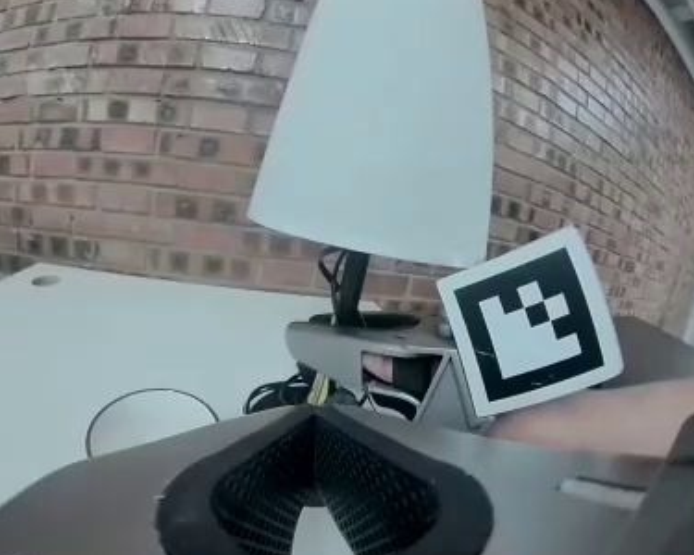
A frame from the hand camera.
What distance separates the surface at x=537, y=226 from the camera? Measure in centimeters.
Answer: 76.6 centimeters.
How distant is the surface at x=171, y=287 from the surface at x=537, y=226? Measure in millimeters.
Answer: 980 millimeters.
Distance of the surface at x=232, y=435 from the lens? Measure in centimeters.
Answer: 8.3 centimeters.
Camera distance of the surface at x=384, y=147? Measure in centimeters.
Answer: 12.2 centimeters.
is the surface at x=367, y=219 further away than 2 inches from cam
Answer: Yes.
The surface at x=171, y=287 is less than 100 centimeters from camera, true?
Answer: Yes.
